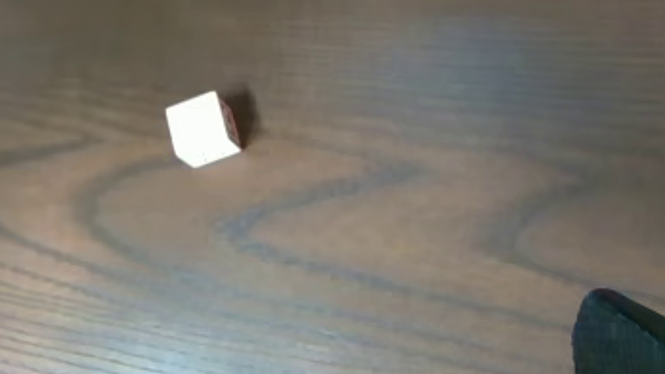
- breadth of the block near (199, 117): 0.035 meters
